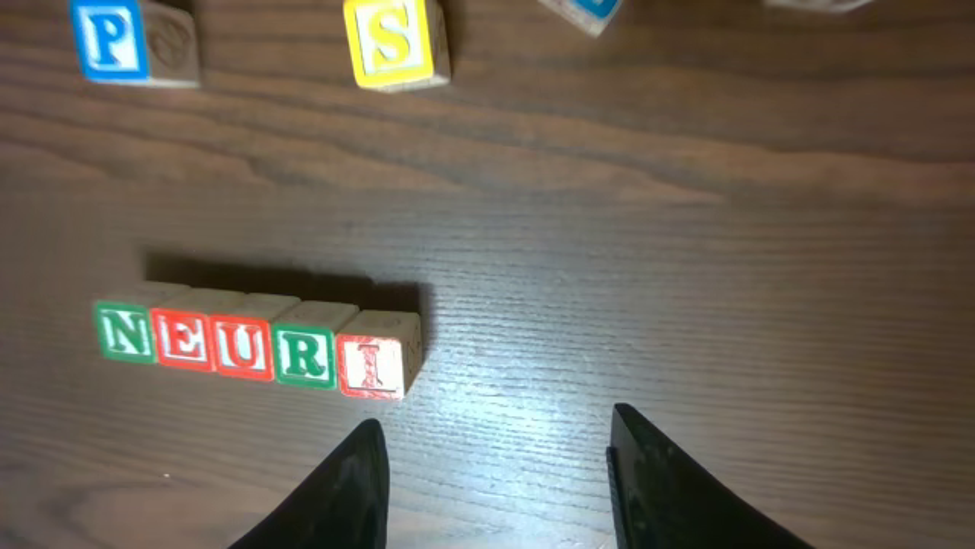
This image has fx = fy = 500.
1. What is the separation between the fingertips and the block at (x=393, y=28)?
A) 82.8 cm
B) 46.5 cm
C) 26.1 cm
D) 14.7 cm
D
2. Would the hand remain short of the wooden cube at (x=377, y=343) following a 7 cm forward move along its axis?
A) No
B) Yes
B
3. How far do I need to slide sideways to line up with the wooden cube at (x=377, y=343)?
A) left by 4.5 cm
B) right by 4.5 cm
A
